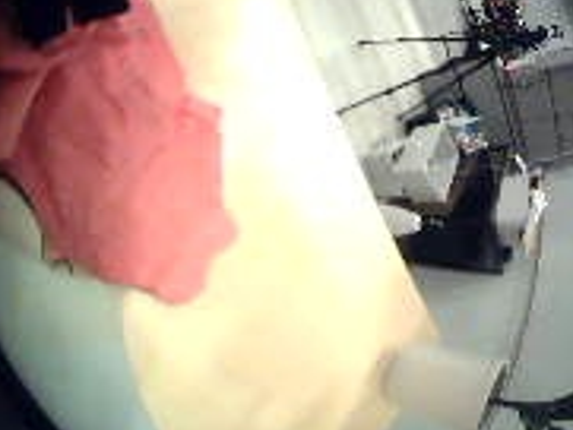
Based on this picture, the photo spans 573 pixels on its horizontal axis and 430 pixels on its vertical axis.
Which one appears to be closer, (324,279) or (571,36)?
(324,279)

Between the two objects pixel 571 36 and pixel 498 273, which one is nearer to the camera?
pixel 498 273

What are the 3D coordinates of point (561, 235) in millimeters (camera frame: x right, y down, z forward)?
(1403, 263, 741)

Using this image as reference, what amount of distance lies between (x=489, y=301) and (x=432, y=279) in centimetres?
36.9

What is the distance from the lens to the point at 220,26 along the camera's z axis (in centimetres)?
25.8

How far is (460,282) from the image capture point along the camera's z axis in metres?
1.090

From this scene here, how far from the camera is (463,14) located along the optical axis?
2.205m

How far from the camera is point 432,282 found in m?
1.219

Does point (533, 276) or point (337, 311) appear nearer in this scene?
point (337, 311)

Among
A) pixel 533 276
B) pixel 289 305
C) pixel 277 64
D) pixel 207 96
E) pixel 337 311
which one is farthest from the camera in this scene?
pixel 533 276

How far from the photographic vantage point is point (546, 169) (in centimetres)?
107.0

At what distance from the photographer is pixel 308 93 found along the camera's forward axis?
1.084 ft

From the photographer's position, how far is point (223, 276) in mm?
305

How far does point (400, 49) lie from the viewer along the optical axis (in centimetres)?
145.9

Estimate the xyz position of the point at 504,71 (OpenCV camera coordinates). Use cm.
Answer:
(148.0, -93.8, 95.0)

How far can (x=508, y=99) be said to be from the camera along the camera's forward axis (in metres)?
1.049

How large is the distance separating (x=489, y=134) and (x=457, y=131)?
0.467m

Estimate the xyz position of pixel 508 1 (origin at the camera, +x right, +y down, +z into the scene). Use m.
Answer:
(3.360, -3.317, 1.561)

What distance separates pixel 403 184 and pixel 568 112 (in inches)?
53.68

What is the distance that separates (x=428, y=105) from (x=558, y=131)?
1.073m

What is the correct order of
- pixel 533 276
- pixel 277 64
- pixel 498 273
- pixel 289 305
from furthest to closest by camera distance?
pixel 498 273
pixel 533 276
pixel 289 305
pixel 277 64

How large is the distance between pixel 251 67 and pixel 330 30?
4.272ft

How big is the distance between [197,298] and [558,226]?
5.394ft
